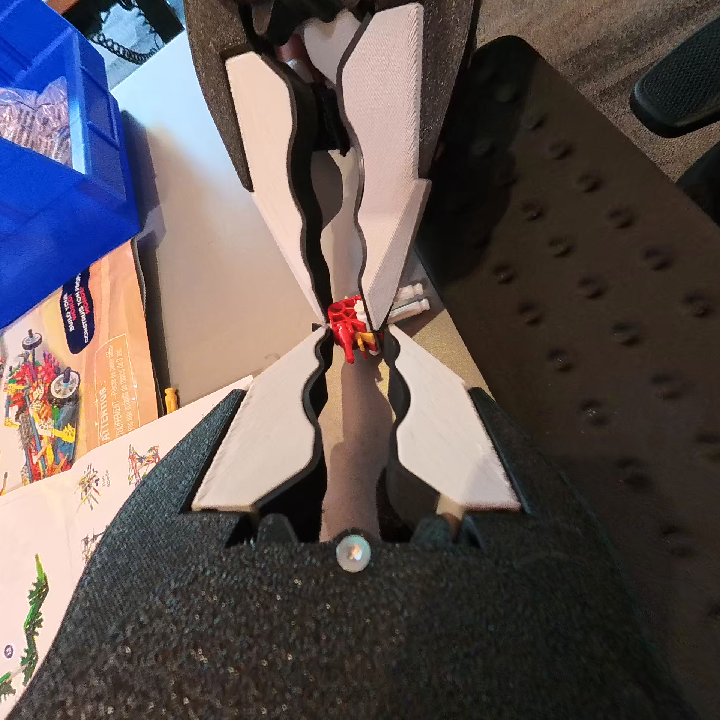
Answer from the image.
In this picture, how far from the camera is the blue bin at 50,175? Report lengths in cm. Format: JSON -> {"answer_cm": 19.0}
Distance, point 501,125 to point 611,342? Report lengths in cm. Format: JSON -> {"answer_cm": 11.9}
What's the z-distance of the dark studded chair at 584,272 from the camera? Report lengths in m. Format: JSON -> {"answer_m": 0.123}
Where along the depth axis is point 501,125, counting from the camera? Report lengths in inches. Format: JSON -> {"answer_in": 5.9}
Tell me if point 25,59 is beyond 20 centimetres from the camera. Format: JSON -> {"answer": true}
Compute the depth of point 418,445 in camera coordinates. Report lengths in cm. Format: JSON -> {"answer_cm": 7.5}
